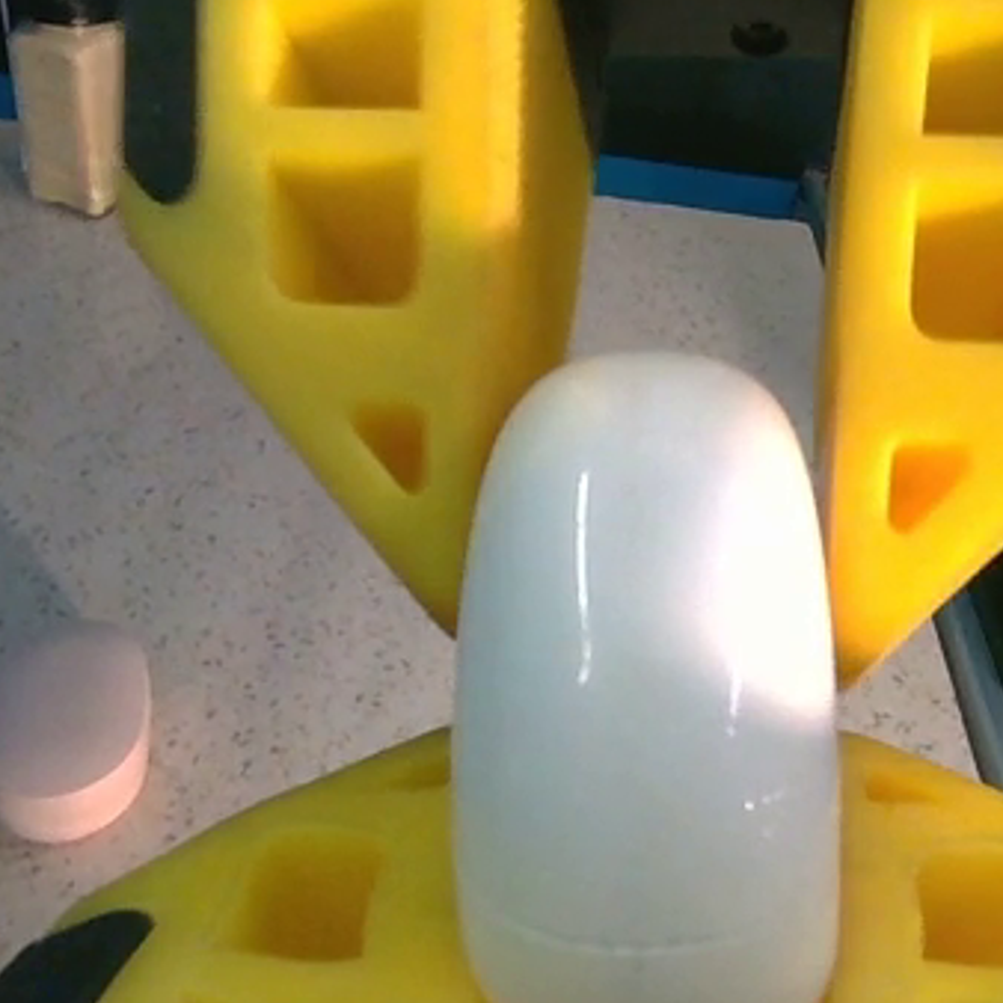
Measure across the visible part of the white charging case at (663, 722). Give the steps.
Real size ≈ 1.9 cm
Endpoints: (455, 722), (835, 722)
Apparent size = 835 - 455 = 380 px
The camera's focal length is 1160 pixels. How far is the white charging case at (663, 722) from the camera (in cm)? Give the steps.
Depth = focal length · real size / apparent size = 1160 · 1.9 / 380 = 5.8 cm
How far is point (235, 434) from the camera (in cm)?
43.5
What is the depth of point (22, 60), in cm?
50.2
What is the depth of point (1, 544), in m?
0.37
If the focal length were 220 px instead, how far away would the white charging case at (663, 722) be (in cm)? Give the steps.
Depth = focal length · real size / apparent size = 220 · 1.9 / 380 = 1.1 cm
